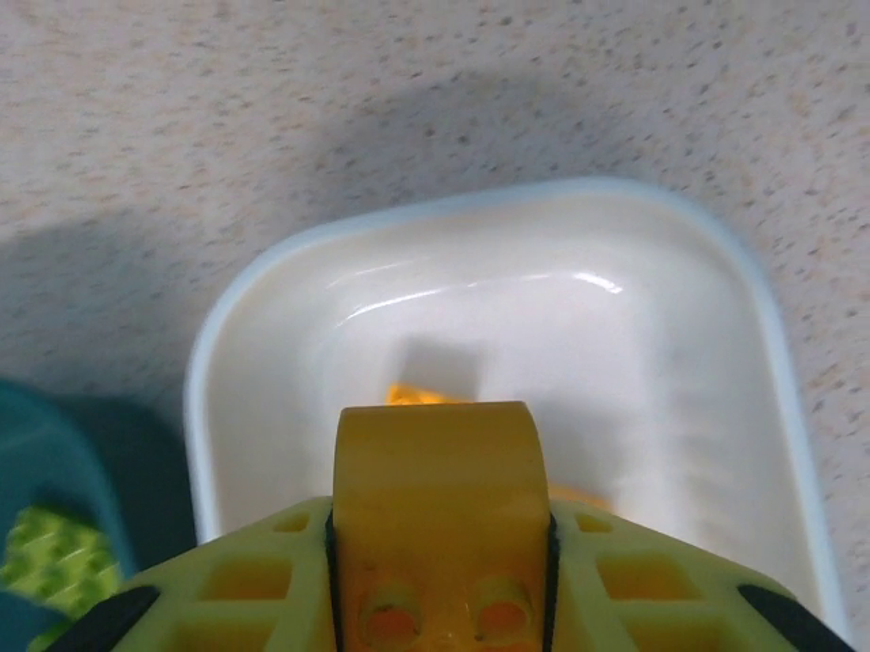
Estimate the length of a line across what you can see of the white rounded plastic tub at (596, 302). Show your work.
Actual size ≈ 16.4 cm
Opposite edges: (203, 329), (801, 417)
Size in pixels = √((801 − 203)² + (417 − 329)²) = 604 px
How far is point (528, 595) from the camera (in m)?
0.060
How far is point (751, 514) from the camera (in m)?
0.160
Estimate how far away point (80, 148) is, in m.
0.228
